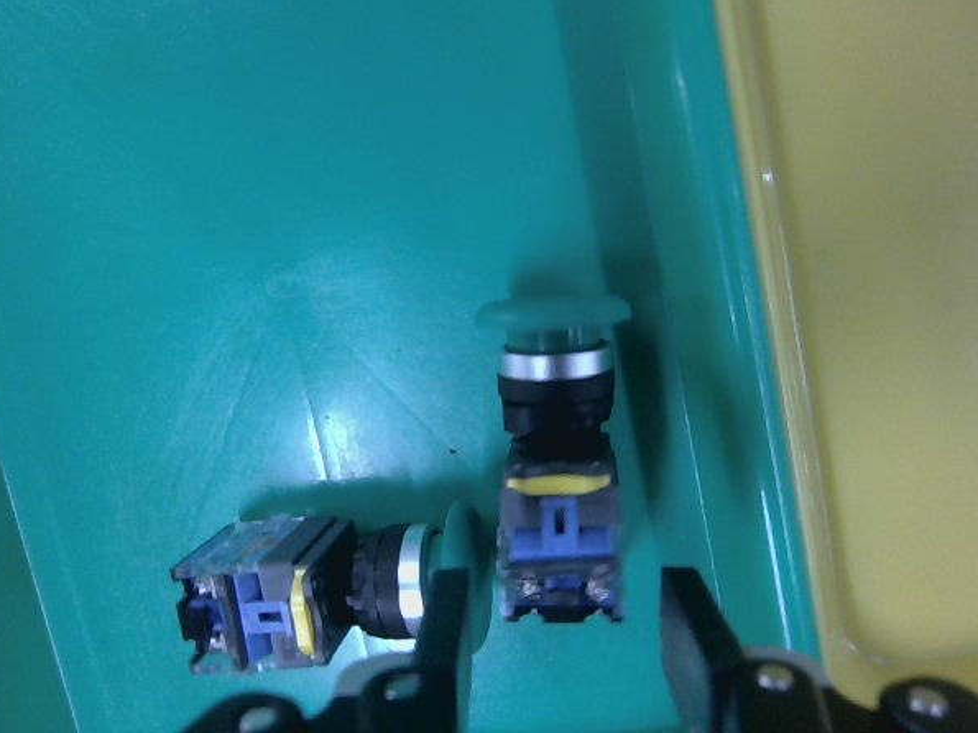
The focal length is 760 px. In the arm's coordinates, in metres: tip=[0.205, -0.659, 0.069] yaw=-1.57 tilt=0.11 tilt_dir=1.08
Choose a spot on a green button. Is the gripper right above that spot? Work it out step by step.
Green button: at (554, 472)
Spot straight below the gripper: (567, 573)
Gap right in the picture: about -0.003 m
Gap up in the picture: about 0.024 m
Picture right, in the arm's axes = (cos(yaw), sin(yaw)) = (cos(-1.57), sin(-1.57)) = (0.001, -1.000)
Picture up, in the arm's axes = (-sin(yaw), cos(yaw)) = (1.000, 0.001)
Move = gap right * picture right + gap up * picture up = -0.003 * (0.001, -1.000) + 0.024 * (1.000, 0.001) = (0.024, 0.003) m
New position = tip + move = (0.205, -0.659) + (0.024, 0.003) = (0.229, -0.656) m
Length of the move = sqrt(0.024^2 + 0.003^2) = 0.024 m
Lined up (within 0.02 m)? 0.024 >= 0.02, so no
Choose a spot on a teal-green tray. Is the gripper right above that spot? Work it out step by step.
Teal-green tray: at (226, 140)
Spot straight below the gripper: (567, 573)
Gap right in the picture: about -0.097 m
Gap up in the picture: about 0.112 m
Picture right, in the arm's axes = (cos(yaw), sin(yaw)) = (cos(-1.57), sin(-1.57)) = (0.001, -1.000)
Picture up, in the arm's axes = (-sin(yaw), cos(yaw)) = (1.000, 0.001)
Move = gap right * picture right + gap up * picture up = -0.097 * (0.001, -1.000) + 0.112 * (1.000, 0.001) = (0.112, 0.097) m
New position = tip + move = (0.205, -0.659) + (0.112, 0.097) = (0.317, -0.562) m
Length of the move = sqrt(0.112^2 + 0.097^2) = 0.148 m
Lined up (within 0.02 m)? 0.148 >= 0.02, so no
